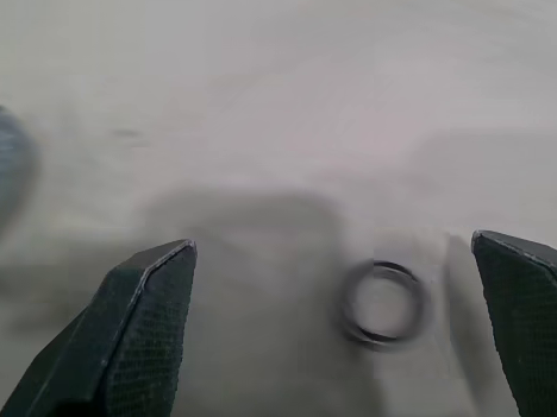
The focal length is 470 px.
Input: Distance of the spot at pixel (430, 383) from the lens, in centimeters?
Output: 9.9 centimeters
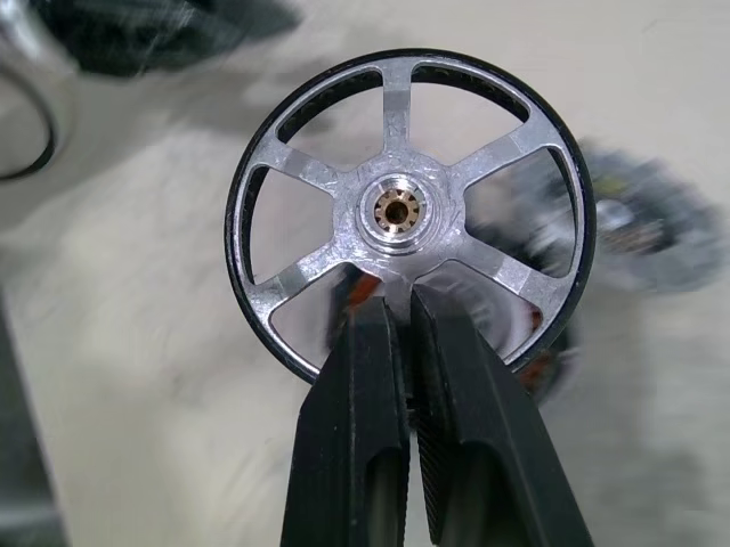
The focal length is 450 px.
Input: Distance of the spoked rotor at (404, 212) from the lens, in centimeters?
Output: 10.0 centimeters
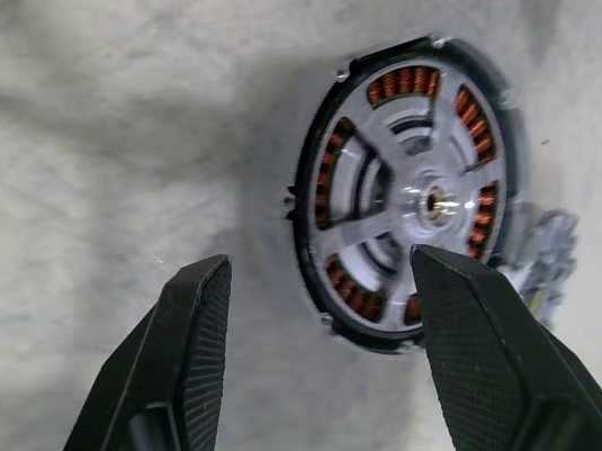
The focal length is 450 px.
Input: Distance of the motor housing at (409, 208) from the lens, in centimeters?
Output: 13.6 centimeters
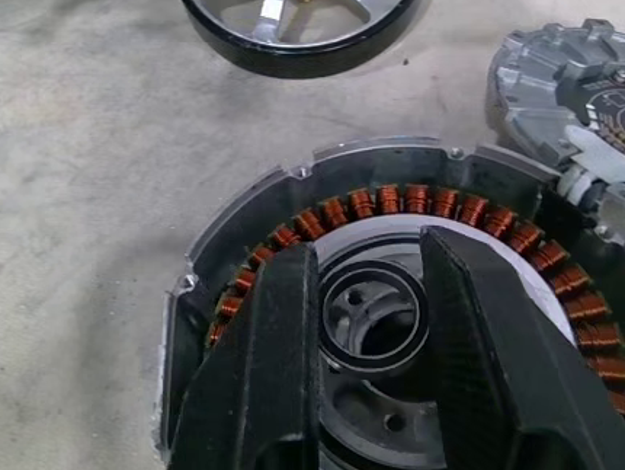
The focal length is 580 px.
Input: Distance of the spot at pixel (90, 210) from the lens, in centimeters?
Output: 16.5 centimeters
